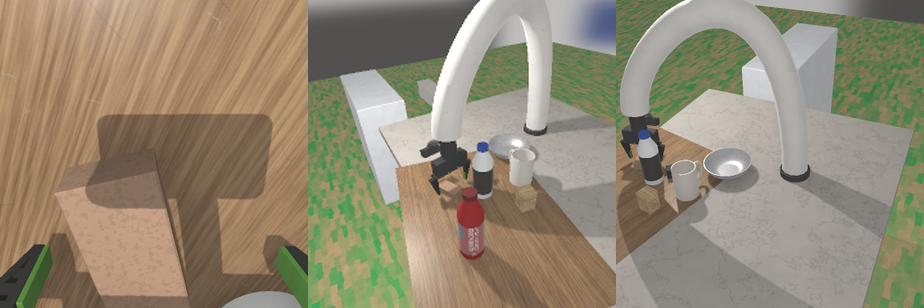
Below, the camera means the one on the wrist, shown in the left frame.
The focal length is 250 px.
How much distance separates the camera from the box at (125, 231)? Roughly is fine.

About 3 inches.

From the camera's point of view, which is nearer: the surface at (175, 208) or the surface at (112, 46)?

The surface at (112, 46).

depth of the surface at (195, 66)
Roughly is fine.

About 3 inches.

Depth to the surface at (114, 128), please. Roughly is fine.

About 4 inches.

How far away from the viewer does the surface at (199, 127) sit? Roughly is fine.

About 4 inches.

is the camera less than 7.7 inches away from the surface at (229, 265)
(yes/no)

Yes.

